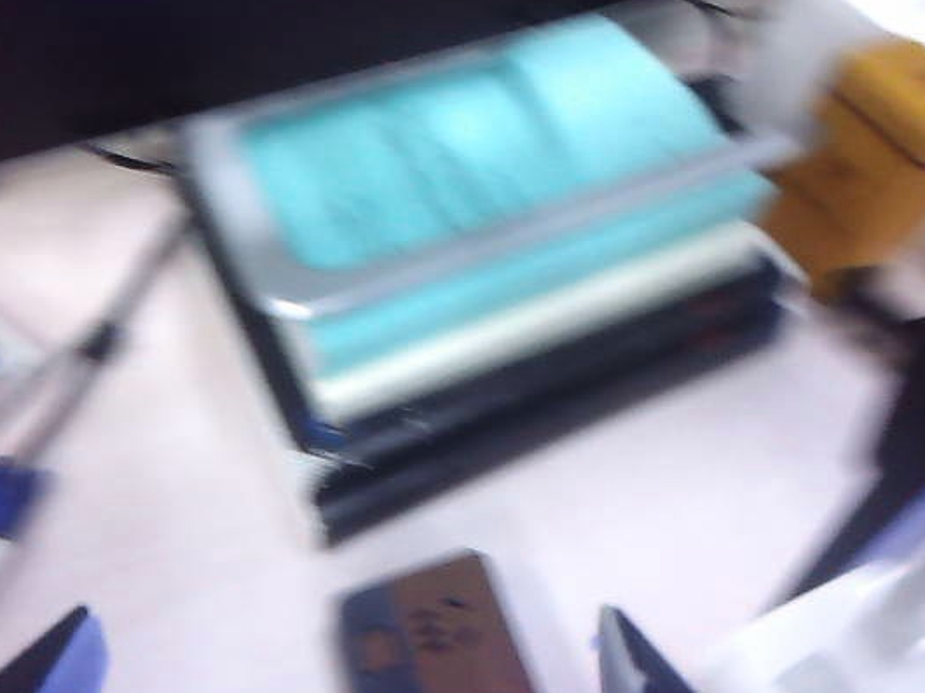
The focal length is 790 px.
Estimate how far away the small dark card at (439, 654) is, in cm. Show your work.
Physical size ≈ 6.9 cm
Endpoints: (350, 686), (510, 630)
Size in the image = √((510 − 350)² + (686 − 630)²) = 170 px
Depth = focal length × physical size / size in the image = 790 × 6.9 / 170 = 32.1 cm
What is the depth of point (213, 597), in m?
0.360
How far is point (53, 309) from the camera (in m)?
0.447
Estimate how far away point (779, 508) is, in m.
0.409
